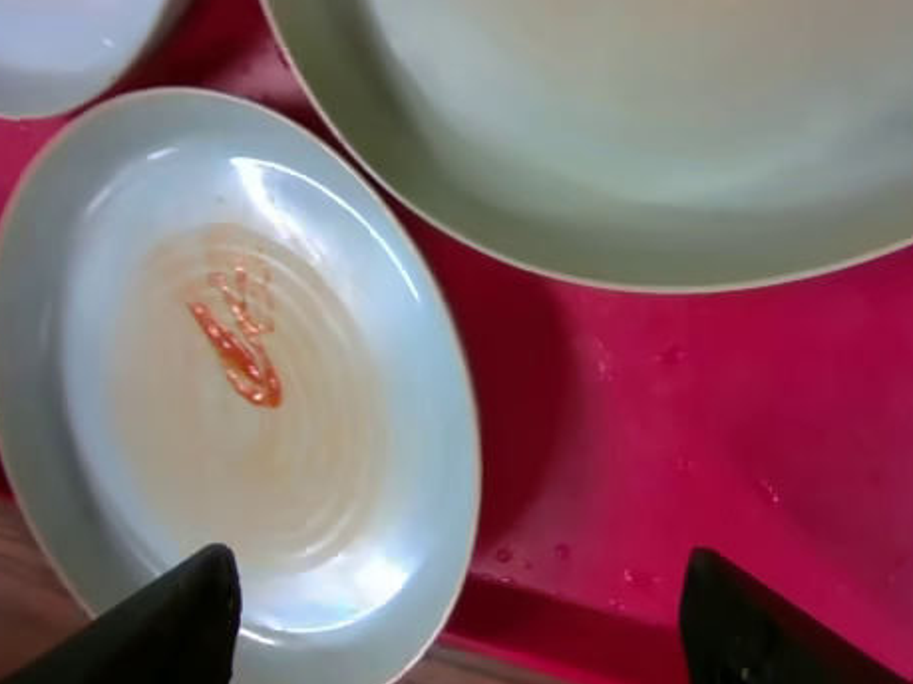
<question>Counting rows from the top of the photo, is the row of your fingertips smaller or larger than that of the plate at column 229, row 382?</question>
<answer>Larger</answer>
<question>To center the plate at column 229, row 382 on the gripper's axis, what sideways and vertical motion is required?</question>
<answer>Left: 0.073 meters, then down: 0.025 meters</answer>
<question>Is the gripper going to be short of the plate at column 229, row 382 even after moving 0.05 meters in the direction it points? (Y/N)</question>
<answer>Y</answer>
